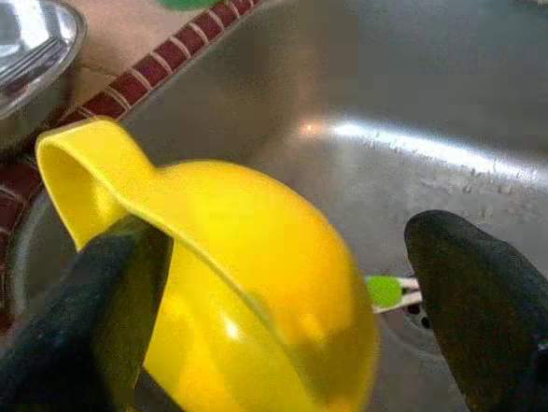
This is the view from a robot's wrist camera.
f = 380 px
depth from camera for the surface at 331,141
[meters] Around 0.36 meters
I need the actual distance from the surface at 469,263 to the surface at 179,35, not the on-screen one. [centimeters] Around 23 centimeters
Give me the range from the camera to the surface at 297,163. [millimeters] Around 354 millimeters
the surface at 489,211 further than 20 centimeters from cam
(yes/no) Yes
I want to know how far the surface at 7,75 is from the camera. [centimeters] Around 21 centimeters
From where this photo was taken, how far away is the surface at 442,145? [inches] Around 13 inches
